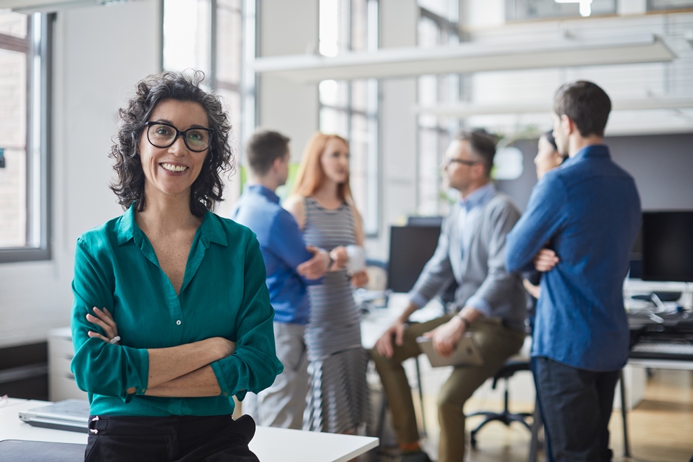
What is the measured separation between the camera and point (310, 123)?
723 centimetres

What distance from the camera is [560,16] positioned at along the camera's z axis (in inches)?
441

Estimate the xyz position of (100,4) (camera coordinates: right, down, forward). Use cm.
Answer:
(-83, -76, 238)

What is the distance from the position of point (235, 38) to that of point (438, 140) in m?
5.60

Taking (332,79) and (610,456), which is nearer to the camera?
(610,456)

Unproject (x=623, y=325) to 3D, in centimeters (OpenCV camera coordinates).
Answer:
(97, 33, 247)

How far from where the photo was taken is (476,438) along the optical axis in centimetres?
456

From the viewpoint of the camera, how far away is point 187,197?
5.55 ft

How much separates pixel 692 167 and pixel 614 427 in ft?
21.1

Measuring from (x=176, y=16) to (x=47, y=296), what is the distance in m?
2.46

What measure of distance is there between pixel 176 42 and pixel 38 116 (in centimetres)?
161

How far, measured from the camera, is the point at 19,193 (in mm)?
3875

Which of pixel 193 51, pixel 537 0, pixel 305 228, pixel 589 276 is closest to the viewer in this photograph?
pixel 589 276

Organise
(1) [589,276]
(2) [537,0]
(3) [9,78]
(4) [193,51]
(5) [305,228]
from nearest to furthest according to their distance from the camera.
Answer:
(1) [589,276]
(5) [305,228]
(3) [9,78]
(4) [193,51]
(2) [537,0]

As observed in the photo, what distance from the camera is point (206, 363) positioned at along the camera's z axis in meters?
1.52

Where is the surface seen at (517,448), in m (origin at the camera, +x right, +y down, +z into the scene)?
(1.05, 1.33, 4.34)

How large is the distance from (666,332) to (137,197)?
105 inches

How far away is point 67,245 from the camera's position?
404cm

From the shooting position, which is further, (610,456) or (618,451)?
(618,451)

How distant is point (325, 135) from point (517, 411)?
2924 millimetres

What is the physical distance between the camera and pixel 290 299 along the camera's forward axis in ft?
9.45

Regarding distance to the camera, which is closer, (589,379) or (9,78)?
(589,379)

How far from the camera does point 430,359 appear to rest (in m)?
3.34
